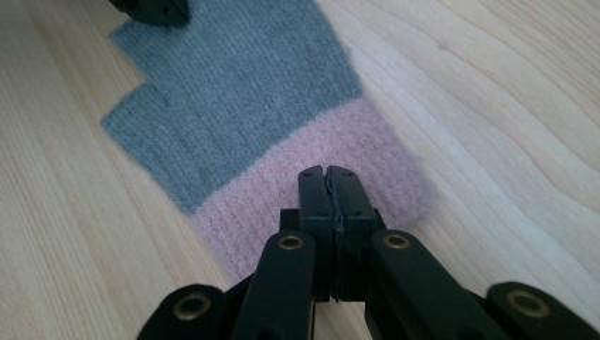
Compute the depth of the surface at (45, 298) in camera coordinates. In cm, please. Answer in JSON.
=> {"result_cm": 13.3}
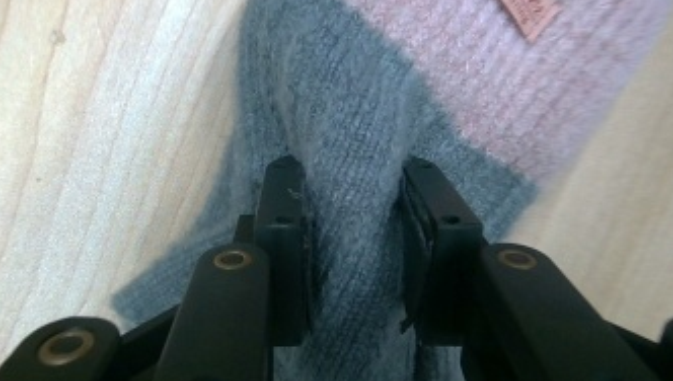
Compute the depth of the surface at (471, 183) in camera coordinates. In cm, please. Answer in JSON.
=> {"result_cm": 11.7}
